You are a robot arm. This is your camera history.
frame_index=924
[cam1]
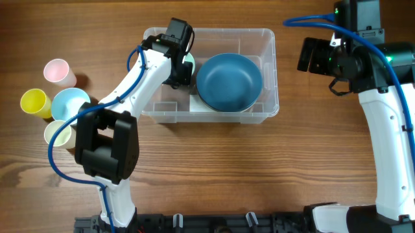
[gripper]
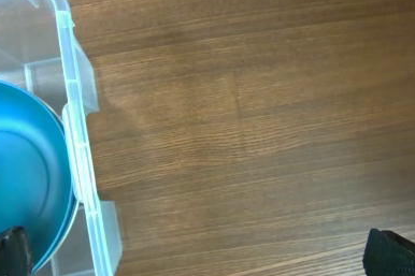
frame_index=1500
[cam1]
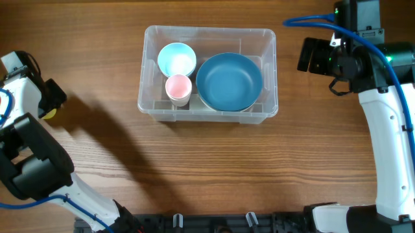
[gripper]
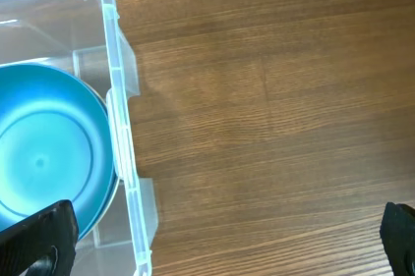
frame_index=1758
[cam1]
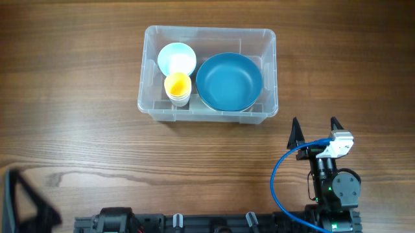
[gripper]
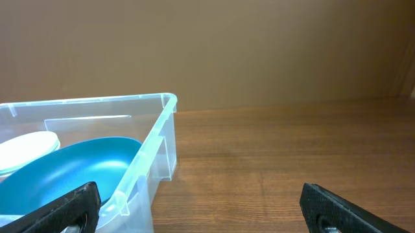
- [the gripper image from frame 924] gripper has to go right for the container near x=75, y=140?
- nope
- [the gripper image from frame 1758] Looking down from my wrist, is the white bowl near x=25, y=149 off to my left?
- yep
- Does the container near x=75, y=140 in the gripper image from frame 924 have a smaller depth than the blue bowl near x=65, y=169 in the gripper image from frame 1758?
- yep
